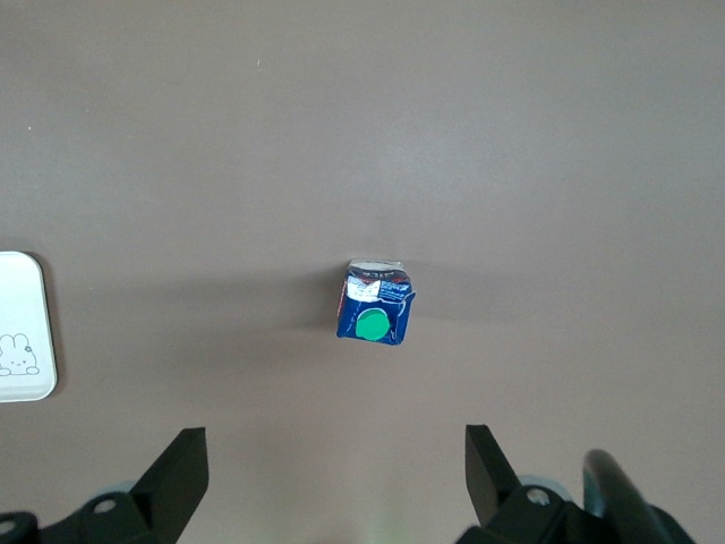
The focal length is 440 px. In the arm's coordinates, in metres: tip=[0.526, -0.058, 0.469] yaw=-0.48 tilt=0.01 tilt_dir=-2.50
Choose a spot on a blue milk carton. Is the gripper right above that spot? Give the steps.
Blue milk carton: pixel (378, 294)
Going straight down, the gripper lands at: (353, 299)
Gap right in the picture ≈ 0.025 m
Gap up in the picture ≈ 0.005 m
Picture right, in the arm's axes = (cos(yaw), sin(yaw)) = (cos(-0.48), sin(-0.48)) = (0.887, -0.462)
Picture up, in the arm's axes = (-sin(yaw), cos(yaw)) = (0.462, 0.887)
Move = gap right * picture right + gap up * picture up = 0.025 * (0.887, -0.462) + 0.005 * (0.462, 0.887) = (0.024, -0.007) m
New position = tip + move = (0.526, -0.058) + (0.024, -0.007) = (0.550, -0.065) m
Length of the move = sqrt(0.024^2 + (-0.007)^2) = 0.025 m
Lined up (within 0.02 m)? 0.025 >= 0.02, so no
